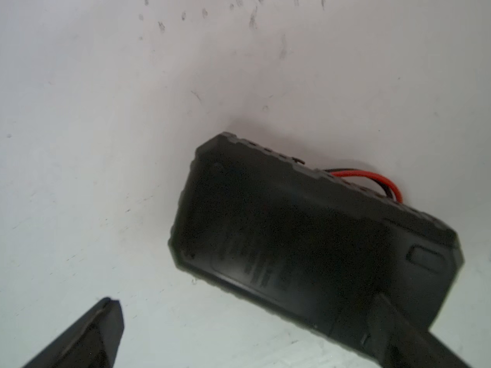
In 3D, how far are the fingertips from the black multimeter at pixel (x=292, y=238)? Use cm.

roughly 3.6cm

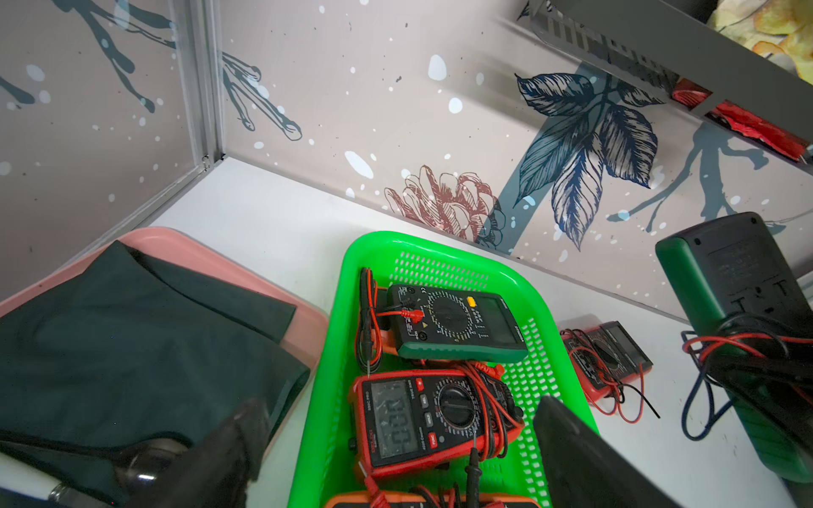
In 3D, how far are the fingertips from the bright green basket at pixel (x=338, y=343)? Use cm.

roughly 16.1cm

